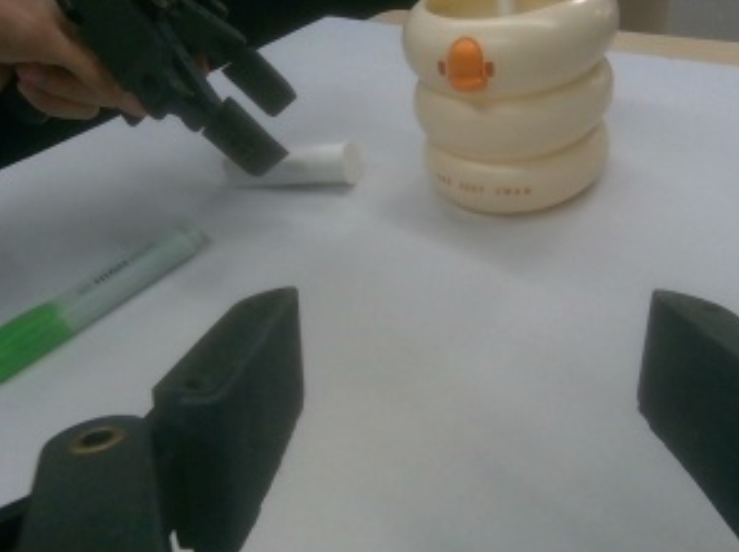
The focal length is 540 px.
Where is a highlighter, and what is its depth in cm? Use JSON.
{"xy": [43, 326], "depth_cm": 26.8}
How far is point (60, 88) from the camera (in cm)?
27.1
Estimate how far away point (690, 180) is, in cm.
29.0
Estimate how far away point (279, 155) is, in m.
0.289
